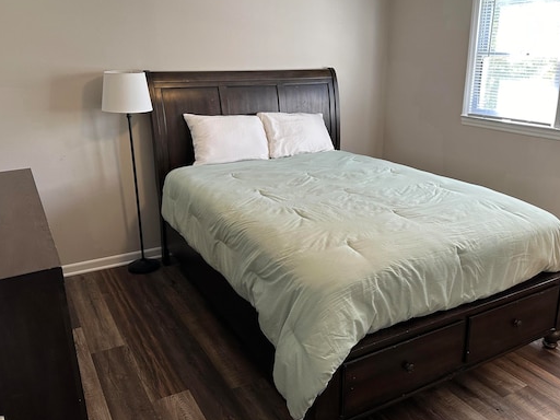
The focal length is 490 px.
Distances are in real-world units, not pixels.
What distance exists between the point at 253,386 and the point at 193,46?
2504mm

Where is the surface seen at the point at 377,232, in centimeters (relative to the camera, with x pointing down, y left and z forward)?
(10, -45, 221)

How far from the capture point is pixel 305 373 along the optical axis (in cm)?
181

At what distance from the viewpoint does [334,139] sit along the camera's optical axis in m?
4.33

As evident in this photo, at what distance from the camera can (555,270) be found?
247cm

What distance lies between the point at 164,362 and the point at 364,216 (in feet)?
4.27

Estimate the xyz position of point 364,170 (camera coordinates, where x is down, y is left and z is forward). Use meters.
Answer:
(-0.28, -0.59, 3.36)

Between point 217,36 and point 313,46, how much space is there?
0.89 metres

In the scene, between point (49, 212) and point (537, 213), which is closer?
point (537, 213)

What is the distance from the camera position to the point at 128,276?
3593 mm

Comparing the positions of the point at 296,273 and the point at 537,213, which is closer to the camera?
the point at 296,273

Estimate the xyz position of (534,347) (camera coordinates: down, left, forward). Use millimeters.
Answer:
(772, -1431, 2713)

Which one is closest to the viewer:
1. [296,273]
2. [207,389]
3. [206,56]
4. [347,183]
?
[296,273]

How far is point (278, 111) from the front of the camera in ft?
13.2

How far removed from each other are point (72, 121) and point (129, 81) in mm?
555

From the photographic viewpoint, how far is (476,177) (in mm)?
3886

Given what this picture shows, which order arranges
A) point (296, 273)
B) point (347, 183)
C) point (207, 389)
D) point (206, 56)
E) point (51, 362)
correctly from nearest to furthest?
point (51, 362)
point (296, 273)
point (207, 389)
point (347, 183)
point (206, 56)

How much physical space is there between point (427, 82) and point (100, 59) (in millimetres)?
2673

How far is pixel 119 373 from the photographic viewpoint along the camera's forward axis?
252 centimetres

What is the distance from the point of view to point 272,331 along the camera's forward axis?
2045mm

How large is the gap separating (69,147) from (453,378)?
2845 mm

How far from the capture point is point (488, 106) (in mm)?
3764

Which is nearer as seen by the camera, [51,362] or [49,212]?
[51,362]
